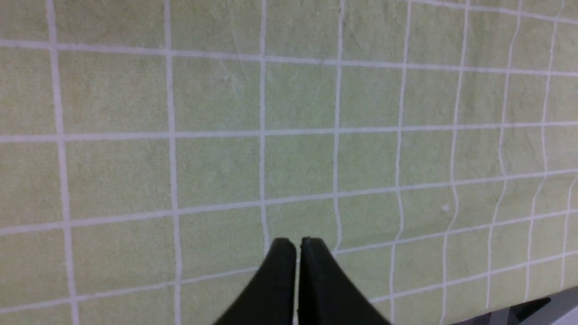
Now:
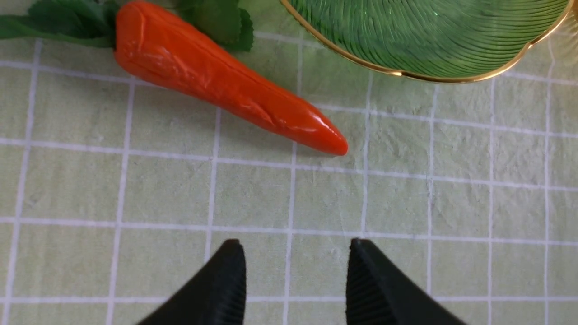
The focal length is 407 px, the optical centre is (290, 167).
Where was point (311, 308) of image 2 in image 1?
[204, 145]
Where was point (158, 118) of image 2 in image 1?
out of view
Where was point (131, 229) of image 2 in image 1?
out of view
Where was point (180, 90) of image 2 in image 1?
out of view
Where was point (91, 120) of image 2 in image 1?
out of view
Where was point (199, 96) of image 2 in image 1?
out of view
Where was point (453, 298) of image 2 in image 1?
[363, 129]
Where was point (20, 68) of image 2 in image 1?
out of view
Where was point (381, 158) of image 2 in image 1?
out of view
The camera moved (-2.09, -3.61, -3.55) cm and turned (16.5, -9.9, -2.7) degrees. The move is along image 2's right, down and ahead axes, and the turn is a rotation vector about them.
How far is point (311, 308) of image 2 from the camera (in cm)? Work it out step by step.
Same point in image 1: (204, 145)
Lens distortion: small
With the camera's turn undone = (204, 145) rotated by (-16.5, 9.9, 2.7) degrees = (273, 261)
Disparity in y = 261 - 308 = -47 px
Pixels from centre = 261 - 167 = 94 px
Depth = (focal length · move down - pixels from centre · move ahead) / disparity = (407 · (-3.61) - 94 · (-3.55)) / (-47) = (-1469.27 - (-333.7)) / (-47) = -1135.57 / (-47) = 24.2 cm
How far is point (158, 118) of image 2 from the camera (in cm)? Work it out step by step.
Same point in image 1: out of view, so can't triangulate
Depth ≈ 22.9 cm
